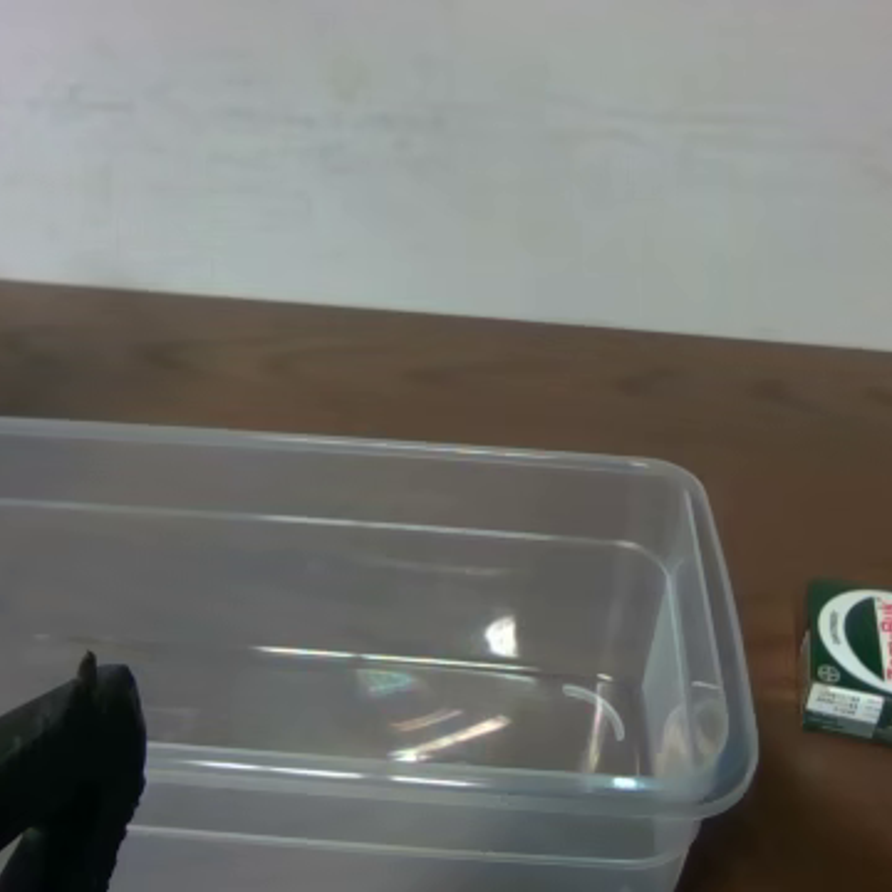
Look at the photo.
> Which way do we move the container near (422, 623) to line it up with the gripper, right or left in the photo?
Right.
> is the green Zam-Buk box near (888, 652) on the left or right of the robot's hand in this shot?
Right.
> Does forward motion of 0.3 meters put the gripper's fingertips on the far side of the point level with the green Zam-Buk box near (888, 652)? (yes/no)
Yes.
